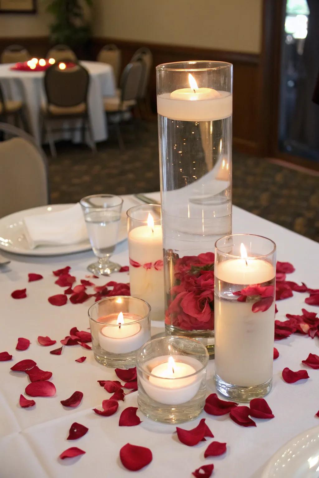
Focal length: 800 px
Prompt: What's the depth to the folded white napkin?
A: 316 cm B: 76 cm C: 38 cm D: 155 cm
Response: D

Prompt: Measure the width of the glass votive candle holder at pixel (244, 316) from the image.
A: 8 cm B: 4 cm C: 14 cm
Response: A

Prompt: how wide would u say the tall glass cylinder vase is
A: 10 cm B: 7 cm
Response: A

